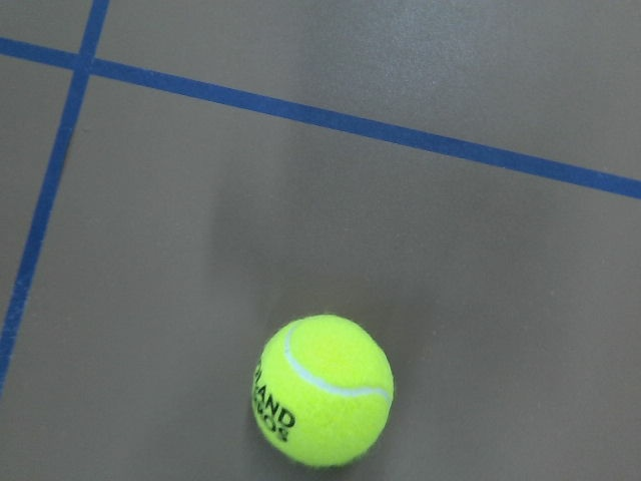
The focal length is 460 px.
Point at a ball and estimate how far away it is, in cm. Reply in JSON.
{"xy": [323, 392], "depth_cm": 20.3}
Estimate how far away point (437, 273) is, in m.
0.270
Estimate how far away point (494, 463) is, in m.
0.266
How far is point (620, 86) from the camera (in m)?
0.269
